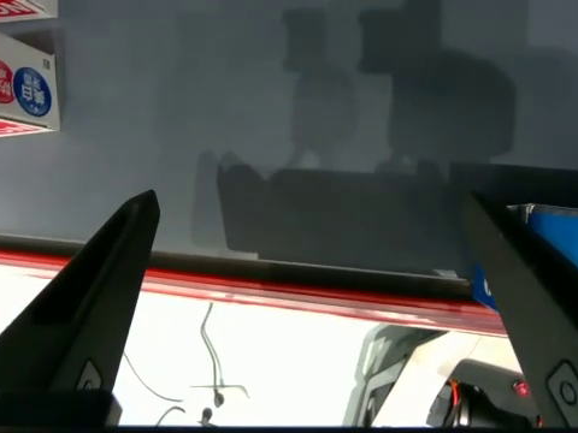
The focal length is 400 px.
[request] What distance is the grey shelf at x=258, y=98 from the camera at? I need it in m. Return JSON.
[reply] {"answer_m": 0.168}
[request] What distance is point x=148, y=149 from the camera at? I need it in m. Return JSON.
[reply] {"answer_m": 0.177}
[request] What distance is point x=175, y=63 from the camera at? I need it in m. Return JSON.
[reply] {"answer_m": 0.175}
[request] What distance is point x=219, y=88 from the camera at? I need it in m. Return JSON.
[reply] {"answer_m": 0.171}
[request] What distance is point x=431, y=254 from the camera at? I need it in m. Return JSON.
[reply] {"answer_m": 0.164}
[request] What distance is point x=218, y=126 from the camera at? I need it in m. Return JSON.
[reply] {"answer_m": 0.171}
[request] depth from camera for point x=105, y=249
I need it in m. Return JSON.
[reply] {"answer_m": 0.103}
